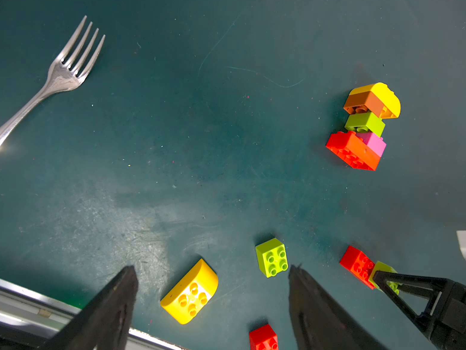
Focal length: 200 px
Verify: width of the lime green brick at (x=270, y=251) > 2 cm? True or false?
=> True.
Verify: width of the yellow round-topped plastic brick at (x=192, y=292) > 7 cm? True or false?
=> False.
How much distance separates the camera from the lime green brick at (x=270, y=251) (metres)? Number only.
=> 0.245
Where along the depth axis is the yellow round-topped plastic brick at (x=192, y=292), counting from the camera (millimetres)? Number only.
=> 216
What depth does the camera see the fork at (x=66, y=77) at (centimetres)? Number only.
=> 18.2
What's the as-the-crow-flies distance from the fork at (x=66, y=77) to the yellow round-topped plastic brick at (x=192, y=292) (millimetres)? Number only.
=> 233
